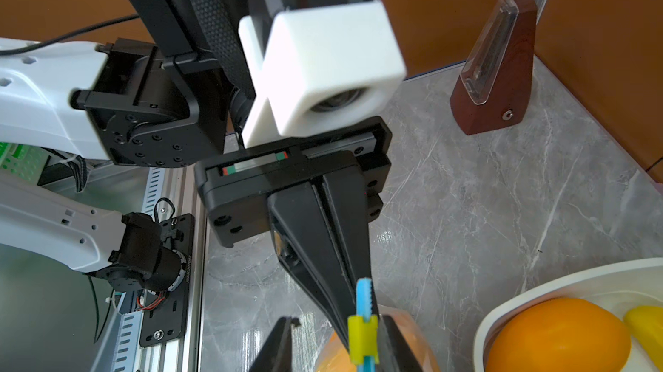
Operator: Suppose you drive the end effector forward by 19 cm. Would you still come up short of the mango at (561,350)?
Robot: No
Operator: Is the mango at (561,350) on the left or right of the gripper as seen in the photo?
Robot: right
